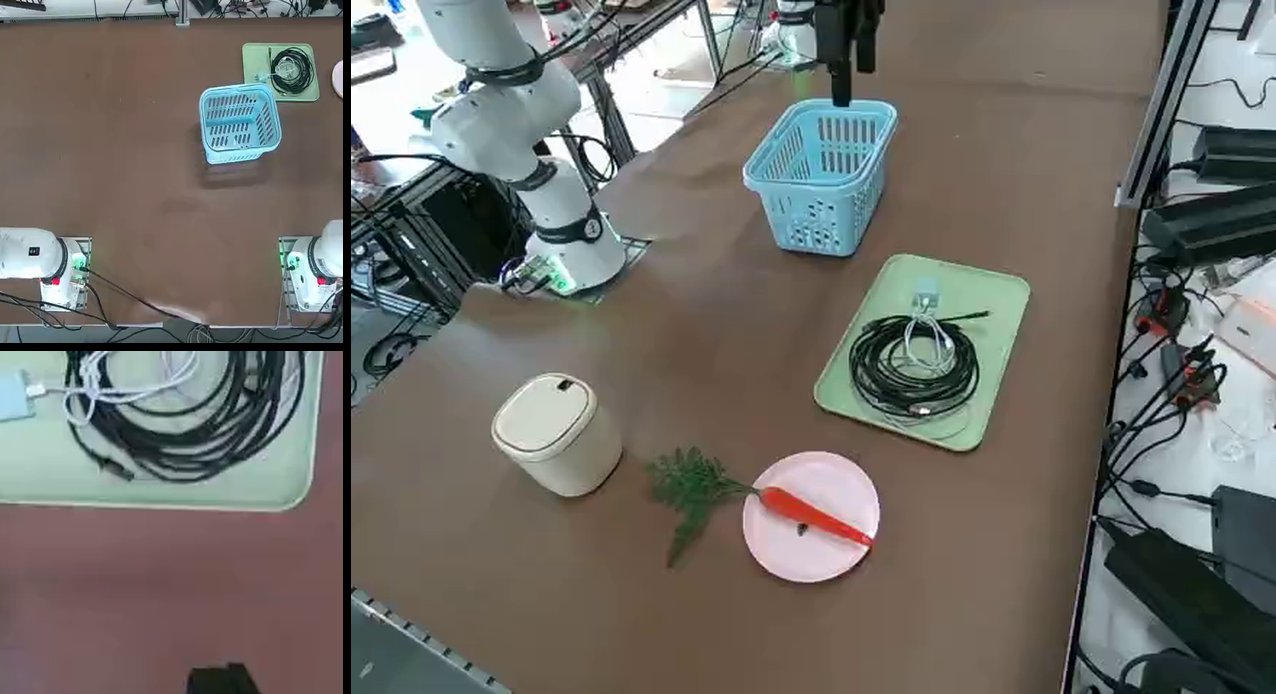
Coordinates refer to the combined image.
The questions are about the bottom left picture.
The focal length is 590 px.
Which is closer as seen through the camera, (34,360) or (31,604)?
(34,360)

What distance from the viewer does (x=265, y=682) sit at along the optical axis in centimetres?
62.2

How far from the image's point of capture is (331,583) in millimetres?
605

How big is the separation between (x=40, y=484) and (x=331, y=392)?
0.940 feet

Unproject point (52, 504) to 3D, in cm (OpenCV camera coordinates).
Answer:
(-11.5, -1.8, 55.9)

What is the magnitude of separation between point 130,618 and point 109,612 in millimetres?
22

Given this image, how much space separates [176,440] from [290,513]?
0.134m

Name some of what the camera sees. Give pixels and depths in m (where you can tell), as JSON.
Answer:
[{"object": "white charger", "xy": [3, 397], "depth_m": 0.530}, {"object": "coiled black cable", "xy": [226, 380]}]

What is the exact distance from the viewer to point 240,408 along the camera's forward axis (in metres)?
0.549

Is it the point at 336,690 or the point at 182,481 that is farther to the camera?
the point at 336,690

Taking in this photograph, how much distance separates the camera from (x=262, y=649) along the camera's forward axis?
61.3 centimetres

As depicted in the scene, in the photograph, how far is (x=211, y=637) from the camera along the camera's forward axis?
0.605m

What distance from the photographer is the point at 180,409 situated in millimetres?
551

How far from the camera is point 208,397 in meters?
0.552

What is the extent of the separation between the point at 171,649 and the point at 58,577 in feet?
0.442

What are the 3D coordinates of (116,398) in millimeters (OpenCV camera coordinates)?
(-51, -114, 536)

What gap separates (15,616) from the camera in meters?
0.579
